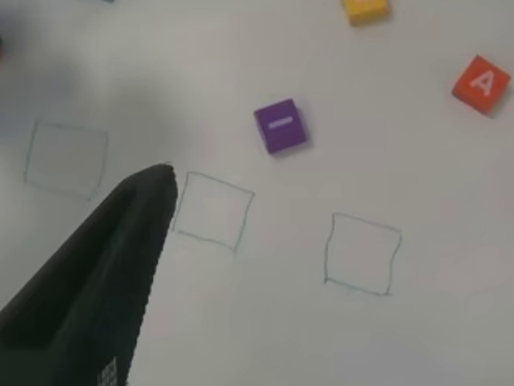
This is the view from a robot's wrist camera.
- To grasp the purple block, what opening width is needed?
A: 94 millimeters B: 29 millimeters C: 16 millimeters D: 52 millimeters
- B
- Depth estimate for the pen-drawn square seen at (361, 240), please.
A: 380 millimeters B: 567 millimeters C: 171 millimeters D: 255 millimeters
- A
- teleop here, will the pen-drawn square seen at (361, 240) fit between the pads at 90 millimeters open?
A: No B: Yes
- B
